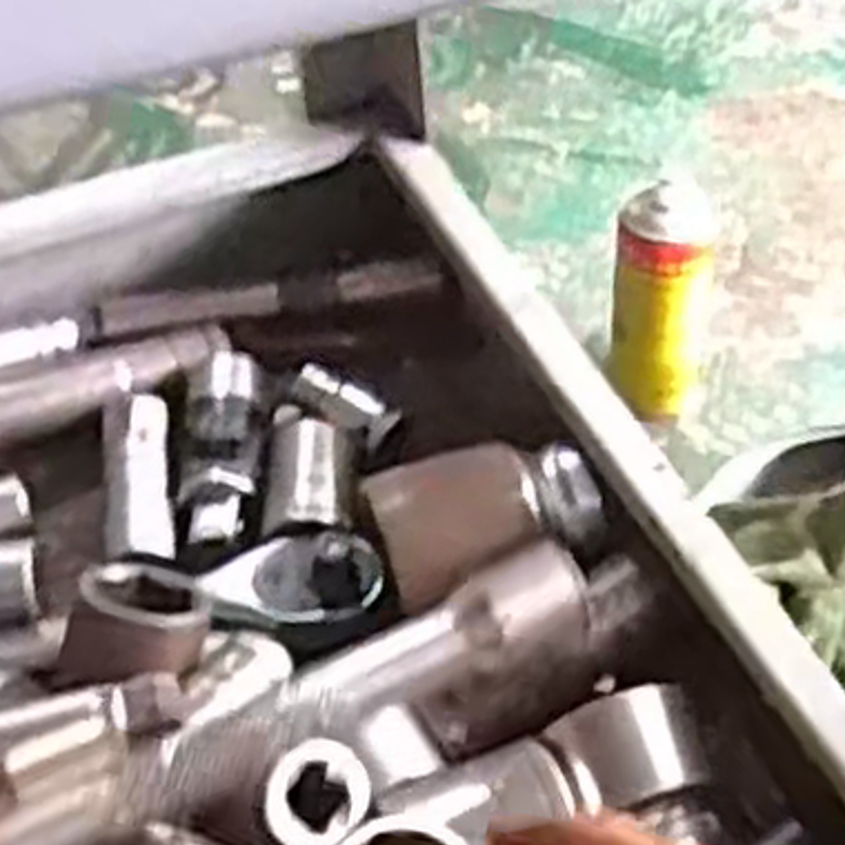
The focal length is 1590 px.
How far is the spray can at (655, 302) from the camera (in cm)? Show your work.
Opposite edges: (669, 177), (652, 425)
Actual size ≈ 16.3 cm
Size in pixels = sqrt((669 - 652)^2 + (425 - 177)^2) = 249 px
Distance = focal length * actual size / size in pixels = 1590 * 16.3 / 249 = 104.1 cm
